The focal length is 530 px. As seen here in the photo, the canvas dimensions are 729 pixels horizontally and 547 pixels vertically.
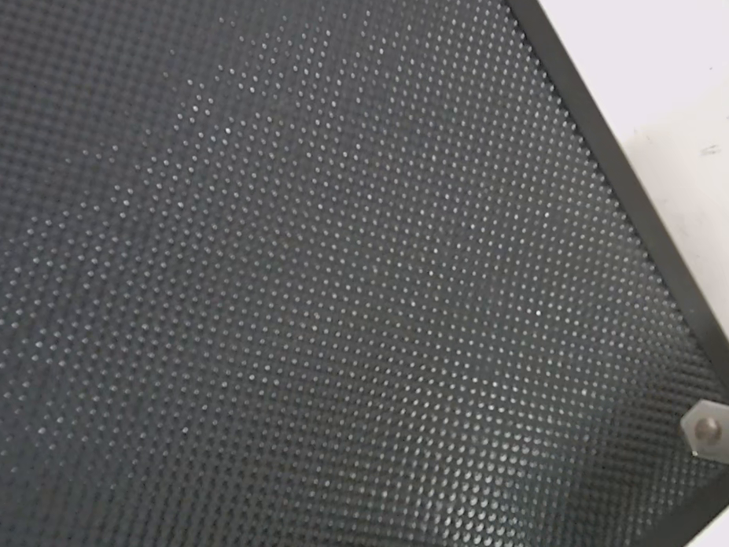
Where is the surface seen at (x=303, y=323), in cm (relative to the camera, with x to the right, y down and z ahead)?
(-1.1, 0.9, 10.1)

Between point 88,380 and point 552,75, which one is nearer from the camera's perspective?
point 88,380

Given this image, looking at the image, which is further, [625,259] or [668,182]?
[668,182]

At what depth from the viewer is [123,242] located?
0.319 feet

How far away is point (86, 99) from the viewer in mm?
100

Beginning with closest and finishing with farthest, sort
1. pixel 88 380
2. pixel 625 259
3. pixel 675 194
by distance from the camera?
pixel 88 380 < pixel 625 259 < pixel 675 194

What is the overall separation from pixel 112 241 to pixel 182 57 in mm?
35

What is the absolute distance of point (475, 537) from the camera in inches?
3.98

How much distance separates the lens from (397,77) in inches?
4.37

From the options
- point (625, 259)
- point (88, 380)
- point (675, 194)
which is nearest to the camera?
point (88, 380)

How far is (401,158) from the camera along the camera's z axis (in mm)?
108

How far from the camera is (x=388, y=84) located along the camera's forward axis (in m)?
0.110

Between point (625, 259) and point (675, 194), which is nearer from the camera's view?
point (625, 259)

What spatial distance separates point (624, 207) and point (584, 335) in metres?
0.030

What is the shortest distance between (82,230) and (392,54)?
67mm

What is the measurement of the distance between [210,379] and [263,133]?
0.044m

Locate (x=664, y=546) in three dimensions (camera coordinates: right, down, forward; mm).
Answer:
(65, 55, 107)

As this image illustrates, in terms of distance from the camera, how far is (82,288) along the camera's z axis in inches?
3.74

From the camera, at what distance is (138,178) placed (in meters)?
0.099

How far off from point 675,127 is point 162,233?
15.8cm

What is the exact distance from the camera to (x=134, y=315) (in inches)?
3.78

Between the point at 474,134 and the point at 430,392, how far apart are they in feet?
0.169

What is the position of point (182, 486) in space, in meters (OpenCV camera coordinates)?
(-0.031, 0.035, 0.095)
